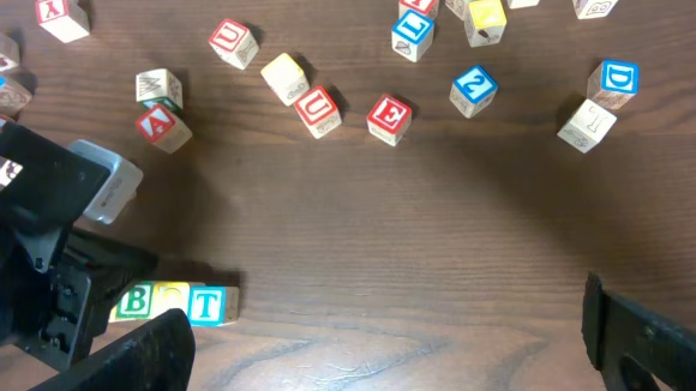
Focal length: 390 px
[INFO] sideways move to the yellow-topped cube at <172, 298>: Left by 6.7 inches.
[INFO] remaining TCP advance to the yellow-topped cube at <172, 298>: 7.0 inches.
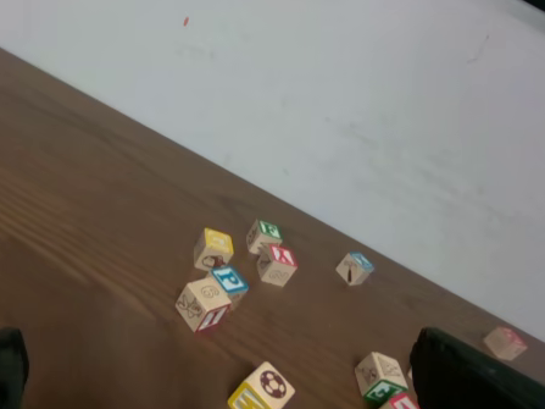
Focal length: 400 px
[INFO] sideways move to the loose cubes at <226, 283>: Right by 0.4 inches.
[INFO] remaining TCP advance to the loose cubes at <226, 283>: 8.4 inches.
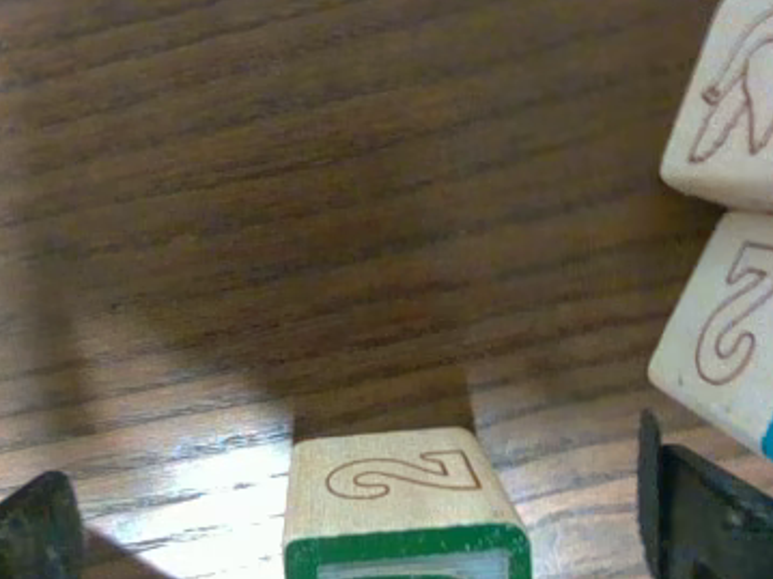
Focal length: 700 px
[INFO] sideways move to the green-lettered block at <405, 511>: Right by 0.3 inches.
